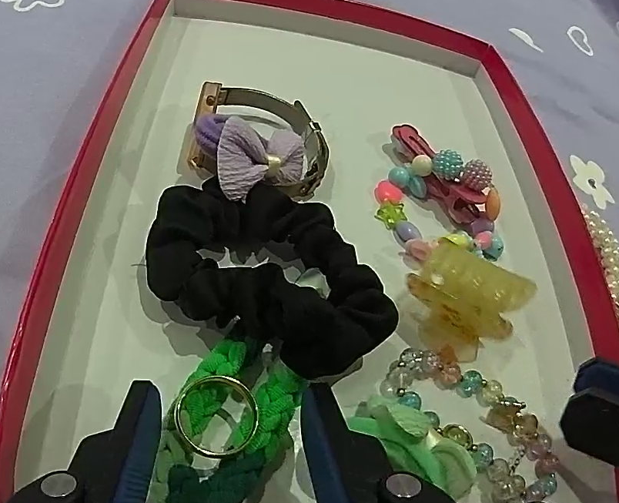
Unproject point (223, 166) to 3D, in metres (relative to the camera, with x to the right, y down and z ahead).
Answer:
(-0.029, -0.029, 0.160)

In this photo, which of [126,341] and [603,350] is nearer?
[126,341]

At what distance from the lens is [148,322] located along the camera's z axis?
146 mm

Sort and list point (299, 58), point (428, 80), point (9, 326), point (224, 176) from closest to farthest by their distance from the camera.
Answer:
1. point (9, 326)
2. point (224, 176)
3. point (299, 58)
4. point (428, 80)

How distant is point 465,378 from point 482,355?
0.62 inches

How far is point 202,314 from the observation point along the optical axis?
13.8cm

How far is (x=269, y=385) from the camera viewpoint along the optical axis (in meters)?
0.134

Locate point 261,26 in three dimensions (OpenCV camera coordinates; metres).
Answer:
(-0.025, -0.137, 0.267)

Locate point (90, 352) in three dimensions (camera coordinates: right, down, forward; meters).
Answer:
(-0.067, 0.031, 0.134)

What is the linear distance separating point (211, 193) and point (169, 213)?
20mm

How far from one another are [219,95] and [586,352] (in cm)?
19.3

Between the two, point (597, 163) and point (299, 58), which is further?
point (597, 163)

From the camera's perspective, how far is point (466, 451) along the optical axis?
0.143 meters

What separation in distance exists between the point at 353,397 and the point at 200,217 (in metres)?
0.078

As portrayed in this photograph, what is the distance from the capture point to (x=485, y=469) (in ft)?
0.466

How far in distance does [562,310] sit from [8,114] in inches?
10.22

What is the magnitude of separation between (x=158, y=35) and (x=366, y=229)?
0.490 ft

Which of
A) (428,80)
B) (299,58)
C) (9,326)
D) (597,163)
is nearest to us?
(9,326)

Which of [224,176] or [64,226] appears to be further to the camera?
[224,176]

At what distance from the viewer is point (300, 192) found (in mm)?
191

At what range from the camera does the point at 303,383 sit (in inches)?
5.41

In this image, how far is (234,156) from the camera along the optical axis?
16.3 centimetres

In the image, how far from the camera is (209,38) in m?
0.248
